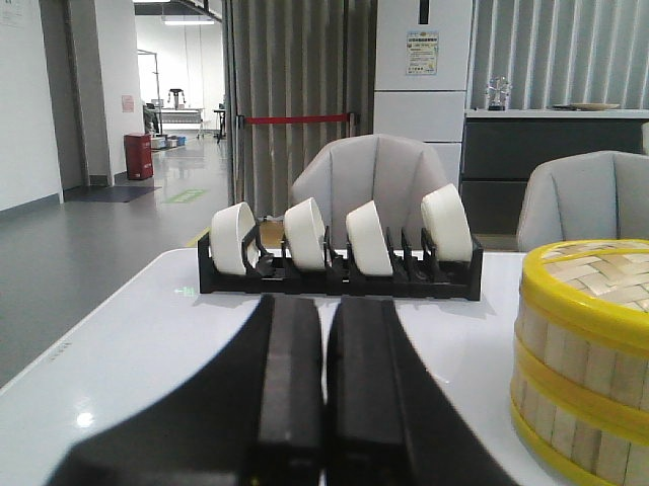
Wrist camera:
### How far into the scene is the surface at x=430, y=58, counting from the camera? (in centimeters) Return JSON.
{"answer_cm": 308.8}

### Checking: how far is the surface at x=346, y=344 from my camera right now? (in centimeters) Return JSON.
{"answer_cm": 10.5}

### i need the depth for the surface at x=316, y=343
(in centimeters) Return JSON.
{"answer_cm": 10.8}

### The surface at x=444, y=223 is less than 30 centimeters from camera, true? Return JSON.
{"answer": false}

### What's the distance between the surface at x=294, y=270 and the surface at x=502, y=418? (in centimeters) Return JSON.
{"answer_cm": 36.9}

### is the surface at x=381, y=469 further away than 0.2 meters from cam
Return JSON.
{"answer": false}

